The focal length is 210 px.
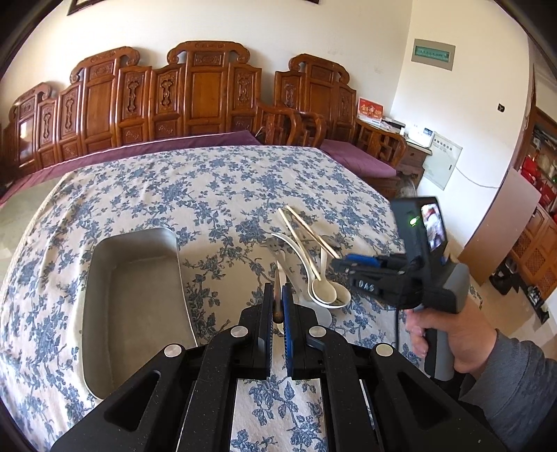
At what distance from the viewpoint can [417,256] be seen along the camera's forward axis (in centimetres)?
15.9

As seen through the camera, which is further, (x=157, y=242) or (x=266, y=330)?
(x=157, y=242)

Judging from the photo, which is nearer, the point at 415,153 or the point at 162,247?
the point at 162,247

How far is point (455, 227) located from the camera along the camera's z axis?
1.327 metres

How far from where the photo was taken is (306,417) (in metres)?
0.156

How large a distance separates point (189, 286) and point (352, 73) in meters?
1.858

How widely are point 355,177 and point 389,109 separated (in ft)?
5.287

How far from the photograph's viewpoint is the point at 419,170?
148.3cm

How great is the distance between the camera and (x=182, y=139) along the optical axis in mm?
1026

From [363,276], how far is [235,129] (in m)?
1.282

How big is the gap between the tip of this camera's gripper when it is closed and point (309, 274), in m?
0.166

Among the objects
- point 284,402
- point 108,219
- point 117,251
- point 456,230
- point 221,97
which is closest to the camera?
point 284,402

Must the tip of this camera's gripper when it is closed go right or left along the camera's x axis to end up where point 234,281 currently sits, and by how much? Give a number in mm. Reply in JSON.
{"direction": "left", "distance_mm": 57}

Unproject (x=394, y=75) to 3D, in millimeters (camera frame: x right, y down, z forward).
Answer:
(1107, -1531, 1375)

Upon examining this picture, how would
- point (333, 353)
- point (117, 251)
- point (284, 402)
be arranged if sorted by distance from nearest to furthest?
1. point (333, 353)
2. point (284, 402)
3. point (117, 251)

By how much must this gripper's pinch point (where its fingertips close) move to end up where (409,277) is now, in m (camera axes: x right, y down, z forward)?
(0.122, 0.003, 0.039)

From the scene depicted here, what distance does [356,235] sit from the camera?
39.9 cm

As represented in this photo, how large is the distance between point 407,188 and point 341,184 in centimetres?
138.4

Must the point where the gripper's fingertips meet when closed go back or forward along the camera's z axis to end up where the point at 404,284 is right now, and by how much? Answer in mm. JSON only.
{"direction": "forward", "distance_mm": 37}

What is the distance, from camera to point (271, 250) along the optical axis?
1.089ft

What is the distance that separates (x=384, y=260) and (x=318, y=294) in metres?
0.102

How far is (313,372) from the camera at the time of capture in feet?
0.208

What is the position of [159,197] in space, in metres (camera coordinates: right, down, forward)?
(-0.248, -0.082, 0.395)

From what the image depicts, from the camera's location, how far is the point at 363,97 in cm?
142.4

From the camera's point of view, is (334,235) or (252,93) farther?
(252,93)

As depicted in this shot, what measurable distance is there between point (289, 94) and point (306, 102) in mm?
137

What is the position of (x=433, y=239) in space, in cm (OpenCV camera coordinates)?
(14.1, 0.2, 15.7)
